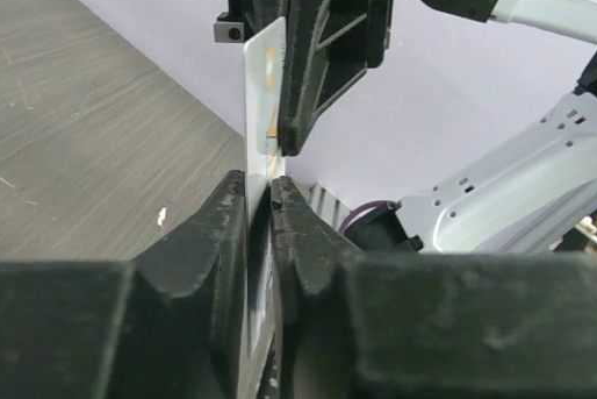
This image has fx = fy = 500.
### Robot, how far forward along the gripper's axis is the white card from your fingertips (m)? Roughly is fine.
0.02 metres.

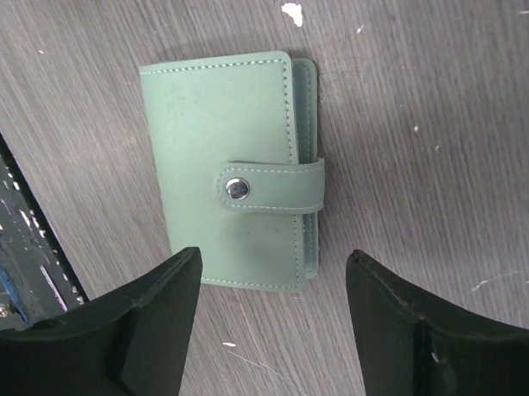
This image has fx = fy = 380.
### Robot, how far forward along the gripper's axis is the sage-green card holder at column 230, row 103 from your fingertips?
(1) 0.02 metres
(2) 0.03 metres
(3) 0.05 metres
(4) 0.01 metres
3

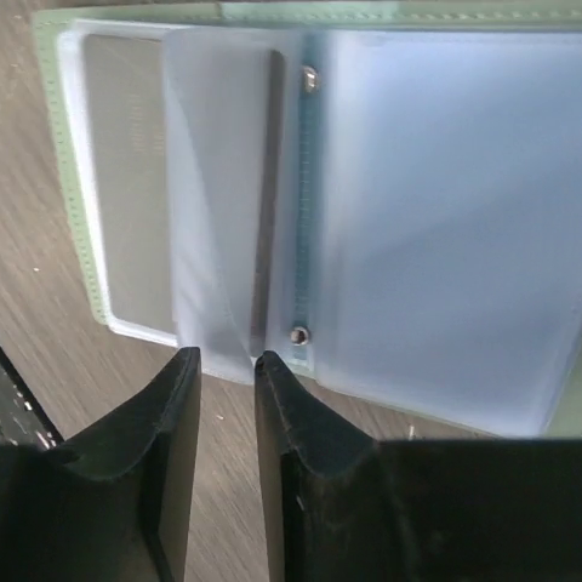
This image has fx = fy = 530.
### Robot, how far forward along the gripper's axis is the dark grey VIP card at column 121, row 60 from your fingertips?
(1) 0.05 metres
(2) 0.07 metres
1

